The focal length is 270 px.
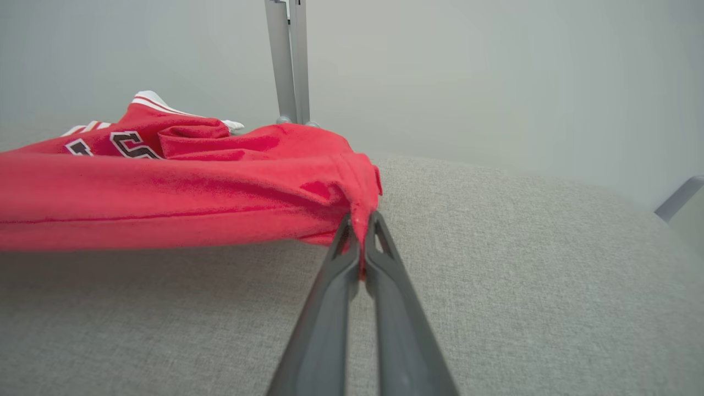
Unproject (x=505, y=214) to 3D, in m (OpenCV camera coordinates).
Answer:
(0.145, 0.018, 0.255)

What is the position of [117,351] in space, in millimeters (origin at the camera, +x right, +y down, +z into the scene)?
(-128, 85, 142)

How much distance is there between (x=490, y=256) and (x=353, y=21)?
47.1 cm

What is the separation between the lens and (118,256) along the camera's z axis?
18.4cm

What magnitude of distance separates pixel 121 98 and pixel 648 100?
118.2cm

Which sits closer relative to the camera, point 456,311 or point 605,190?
point 456,311

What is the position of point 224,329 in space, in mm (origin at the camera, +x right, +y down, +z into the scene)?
(-74, 77, 155)

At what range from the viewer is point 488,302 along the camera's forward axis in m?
0.18

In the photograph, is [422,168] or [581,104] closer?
[422,168]

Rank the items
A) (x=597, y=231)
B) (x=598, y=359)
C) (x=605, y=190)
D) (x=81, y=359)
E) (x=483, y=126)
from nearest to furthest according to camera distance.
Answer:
(x=81, y=359)
(x=598, y=359)
(x=597, y=231)
(x=605, y=190)
(x=483, y=126)

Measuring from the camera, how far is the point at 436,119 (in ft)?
1.94

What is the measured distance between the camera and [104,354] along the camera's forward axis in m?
0.14

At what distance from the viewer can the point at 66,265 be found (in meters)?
0.18

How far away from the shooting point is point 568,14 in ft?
1.44

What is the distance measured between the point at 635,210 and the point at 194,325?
1.435 feet

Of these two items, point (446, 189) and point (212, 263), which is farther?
point (446, 189)

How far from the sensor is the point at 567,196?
294 millimetres

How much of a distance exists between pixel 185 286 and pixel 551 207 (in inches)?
13.01

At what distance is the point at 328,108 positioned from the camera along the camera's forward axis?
60.7 cm

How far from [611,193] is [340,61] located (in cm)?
48.1

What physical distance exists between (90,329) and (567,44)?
714mm

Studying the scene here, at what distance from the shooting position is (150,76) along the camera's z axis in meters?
0.62

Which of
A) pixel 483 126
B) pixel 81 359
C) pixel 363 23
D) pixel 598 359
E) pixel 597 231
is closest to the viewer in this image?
pixel 81 359
